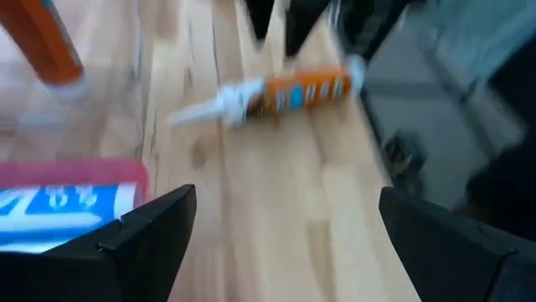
Prompt: Give the along-axis distance from the fingertip plane to the orange sealant tube near [30, 20].
Response: 17.3 cm

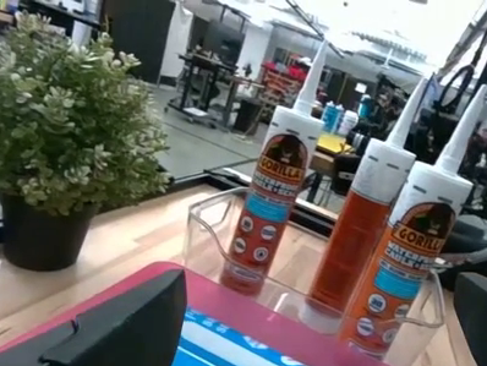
Prompt: Give the along-axis distance from the fingertip plane to the tube near [295, 127].
Response: 27.9 cm

